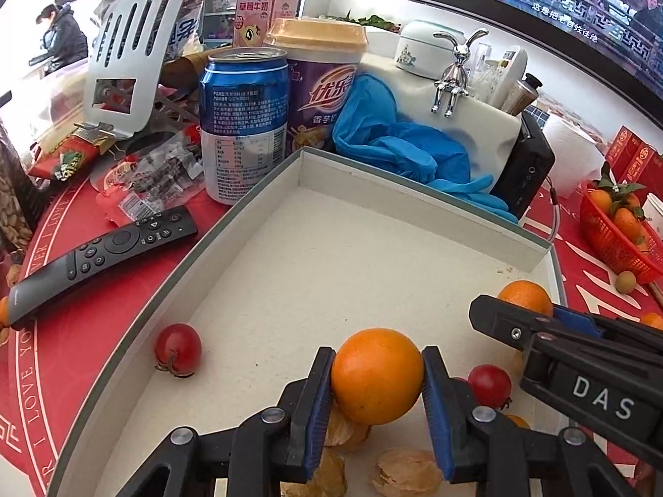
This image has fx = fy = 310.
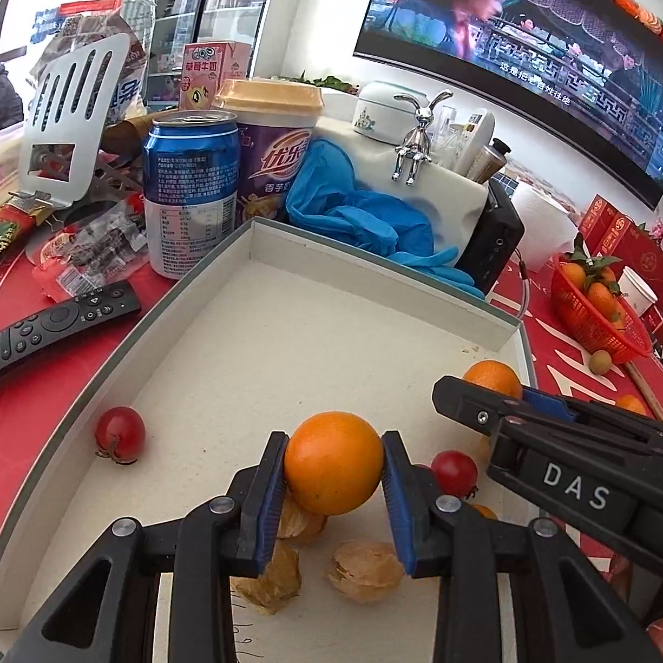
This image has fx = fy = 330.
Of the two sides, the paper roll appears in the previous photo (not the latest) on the right.
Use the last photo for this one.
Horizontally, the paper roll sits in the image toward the right.
